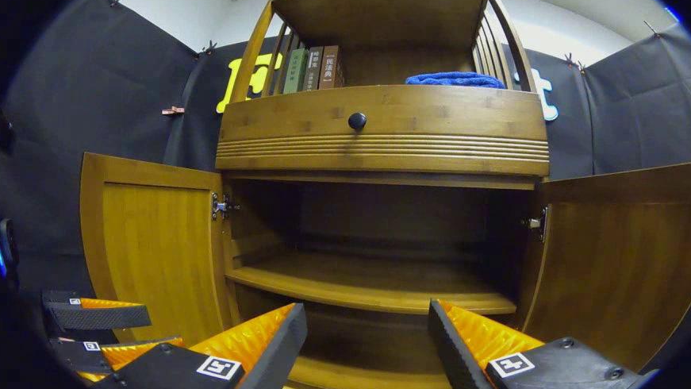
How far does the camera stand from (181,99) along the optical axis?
905 millimetres

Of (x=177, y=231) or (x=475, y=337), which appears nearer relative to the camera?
(x=475, y=337)

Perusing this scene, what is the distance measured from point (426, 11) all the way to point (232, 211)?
745 mm

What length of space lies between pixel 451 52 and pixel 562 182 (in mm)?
703

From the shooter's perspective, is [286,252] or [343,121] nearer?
[343,121]

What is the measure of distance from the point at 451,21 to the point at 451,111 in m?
0.506

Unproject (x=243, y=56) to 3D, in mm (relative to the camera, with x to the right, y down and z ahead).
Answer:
(-230, -339, 450)

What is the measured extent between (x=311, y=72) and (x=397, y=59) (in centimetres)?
31.3

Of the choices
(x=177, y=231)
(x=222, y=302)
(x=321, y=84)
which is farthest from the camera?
(x=321, y=84)

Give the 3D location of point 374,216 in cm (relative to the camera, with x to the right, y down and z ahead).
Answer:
(8.7, 7.4, 75.0)

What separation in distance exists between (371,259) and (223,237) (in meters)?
0.387

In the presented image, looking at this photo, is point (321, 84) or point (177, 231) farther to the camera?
point (321, 84)

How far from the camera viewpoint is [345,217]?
2.529ft

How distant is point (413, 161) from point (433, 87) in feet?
0.420

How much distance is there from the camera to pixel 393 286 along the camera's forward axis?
0.449 m

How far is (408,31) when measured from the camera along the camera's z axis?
1.992ft

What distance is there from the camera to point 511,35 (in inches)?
12.16

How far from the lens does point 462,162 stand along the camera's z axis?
11.75 inches

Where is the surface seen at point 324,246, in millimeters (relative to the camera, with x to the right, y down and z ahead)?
(-69, 186, 784)

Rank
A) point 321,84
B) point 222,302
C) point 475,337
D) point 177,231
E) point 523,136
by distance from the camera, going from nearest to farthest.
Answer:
point 475,337
point 523,136
point 177,231
point 222,302
point 321,84

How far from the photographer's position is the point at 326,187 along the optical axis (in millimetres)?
787

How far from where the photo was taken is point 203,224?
0.398 m

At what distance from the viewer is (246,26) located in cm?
99.1
